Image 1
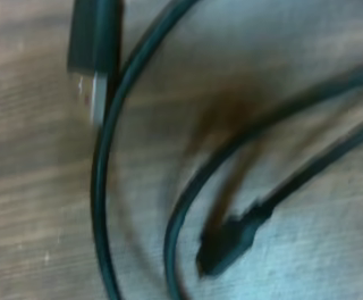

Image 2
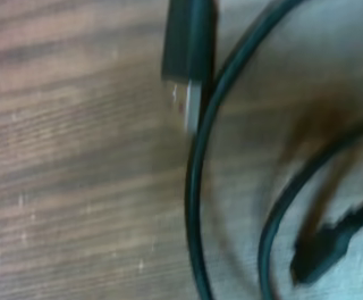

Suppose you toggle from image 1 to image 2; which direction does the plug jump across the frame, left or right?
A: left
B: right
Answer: B
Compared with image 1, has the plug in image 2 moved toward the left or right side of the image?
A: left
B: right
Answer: B
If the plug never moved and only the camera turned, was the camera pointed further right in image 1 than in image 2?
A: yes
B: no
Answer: A
